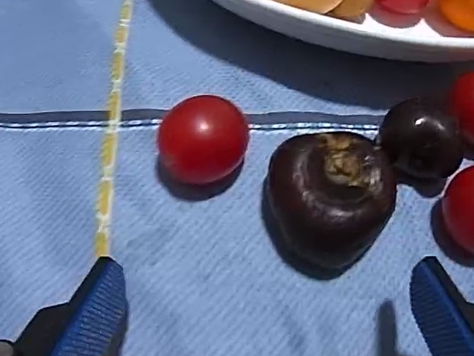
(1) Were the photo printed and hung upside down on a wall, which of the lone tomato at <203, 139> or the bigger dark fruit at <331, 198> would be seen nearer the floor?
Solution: The lone tomato
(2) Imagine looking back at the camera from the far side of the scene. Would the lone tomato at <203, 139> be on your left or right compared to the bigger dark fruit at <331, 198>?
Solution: Right
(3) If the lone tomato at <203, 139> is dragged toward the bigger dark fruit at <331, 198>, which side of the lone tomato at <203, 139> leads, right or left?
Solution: Right
